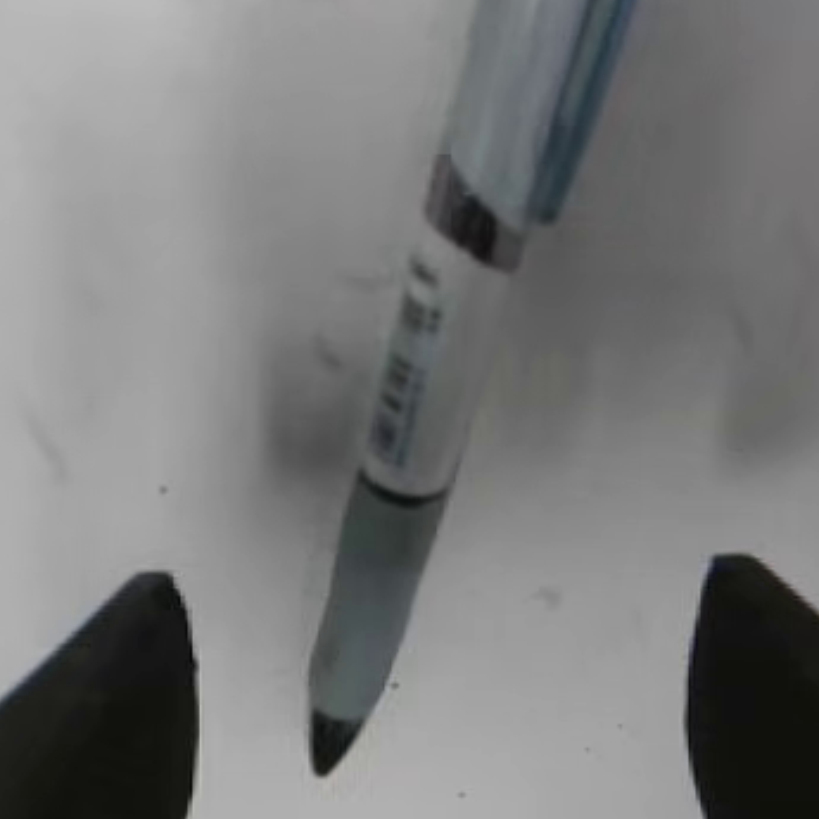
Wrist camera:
In the wrist camera image, the vertical offset of the silver-blue pen at 452,343 from the gripper's pointing line is 3 cm up.
In the gripper's forward direction, the gap from the tips to the silver-blue pen at 452,343 measures 2 cm.
